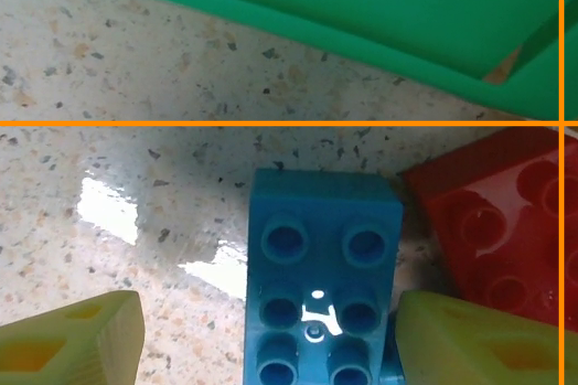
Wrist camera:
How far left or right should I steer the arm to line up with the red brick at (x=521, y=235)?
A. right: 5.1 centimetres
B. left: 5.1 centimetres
A
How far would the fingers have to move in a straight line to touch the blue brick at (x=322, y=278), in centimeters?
1.4 centimetres.
